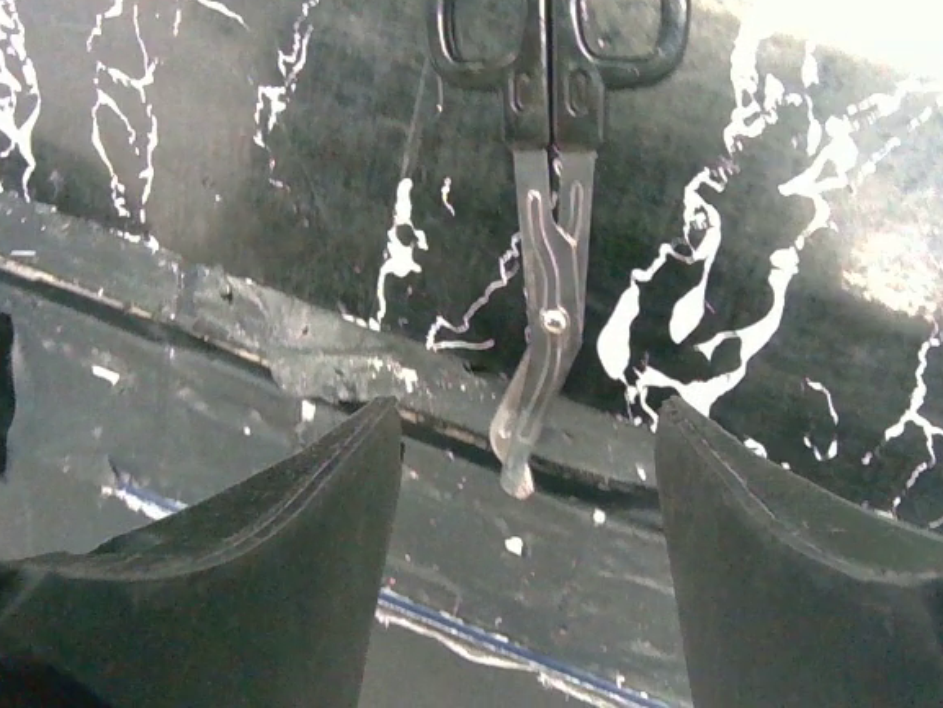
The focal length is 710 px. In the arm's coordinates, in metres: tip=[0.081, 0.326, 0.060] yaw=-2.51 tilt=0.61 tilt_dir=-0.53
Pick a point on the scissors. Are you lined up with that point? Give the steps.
Scissors: pixel (551, 77)
Going straight down, the gripper lands at: (571, 342)
Error right in the picture ≈ -0.005 m
Error up in the picture ≈ 0.067 m
Picture right, in the arm's axes = (cos(yaw), sin(yaw)) = (cos(-2.51), sin(-2.51)) = (-0.807, -0.590)
Picture up, in the arm's axes = (-sin(yaw), cos(yaw)) = (0.590, -0.807)
Move = error right · picture right + error up · picture up = -0.005 · (-0.807, -0.590) + 0.067 · (0.590, -0.807) = (0.044, -0.051) m
New position = tip + move = (0.081, 0.326) + (0.044, -0.051) = (0.125, 0.275) m
Length of the move = √(0.044² + (-0.051)²) = 0.067 m
Lined up (within 0.02 m)? 0.067 ≥ 0.02, so no
